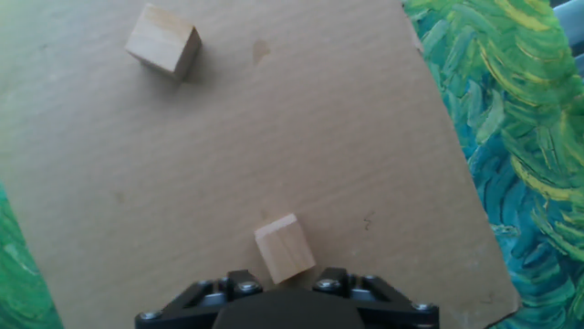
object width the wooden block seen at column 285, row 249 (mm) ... 28
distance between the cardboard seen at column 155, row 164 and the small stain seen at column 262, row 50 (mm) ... 103
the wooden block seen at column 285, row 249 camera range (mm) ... 250
